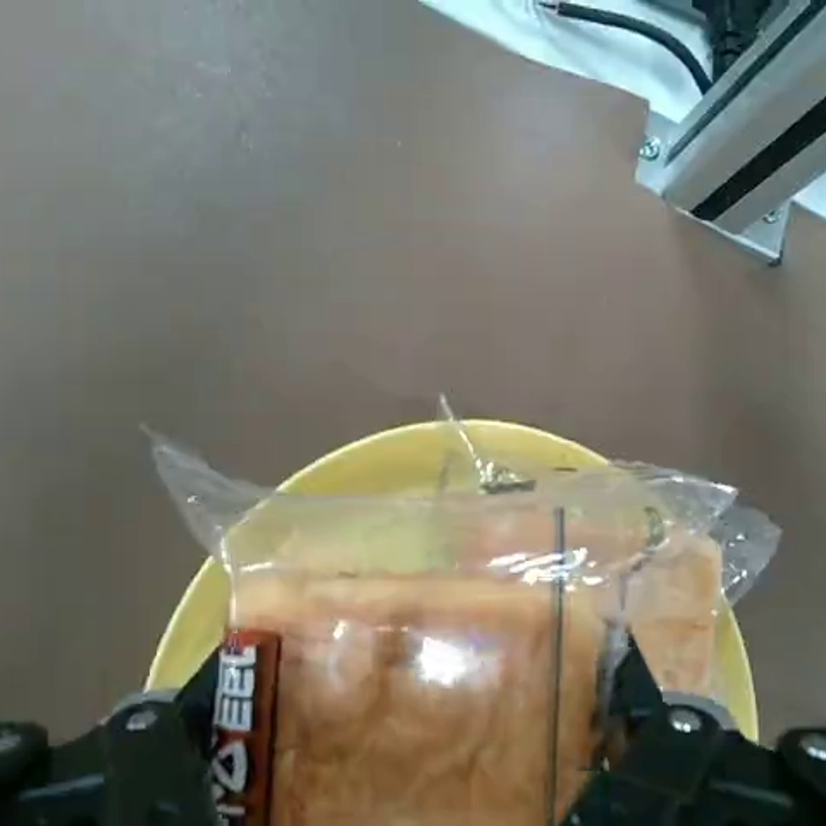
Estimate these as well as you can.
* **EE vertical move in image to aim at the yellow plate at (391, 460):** up
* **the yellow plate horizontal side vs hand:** left
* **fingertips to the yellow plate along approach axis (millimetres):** 49
